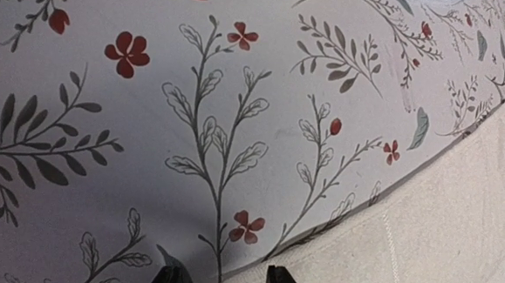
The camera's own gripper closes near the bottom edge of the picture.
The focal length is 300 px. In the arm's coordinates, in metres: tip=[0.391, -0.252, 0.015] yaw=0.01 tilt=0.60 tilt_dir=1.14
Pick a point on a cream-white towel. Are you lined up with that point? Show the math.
Cream-white towel: pixel (411, 272)
Spot straight below the gripper: (215, 267)
Offset right in the picture ≈ 0.115 m
Offset up in the picture ≈ -0.027 m
Picture right, in the arm's axes = (cos(yaw), sin(yaw)) = (cos(0.01), sin(0.01)) = (1.000, 0.010)
Picture up, in the arm's axes = (-sin(yaw), cos(yaw)) = (-0.010, 1.000)
Move = offset right * picture right + offset up * picture up = 0.115 * (1.000, 0.010) + (-0.027) * (-0.010, 1.000) = (0.115, -0.026) m
Goal = tip + move = (0.391, -0.252) + (0.115, -0.026) = (0.506, -0.278) m
Length of the move = sqrt(0.115^2 + (-0.026)^2) = 0.118 m
Lined up (within 0.02 m)? 0.118 >= 0.02, so no
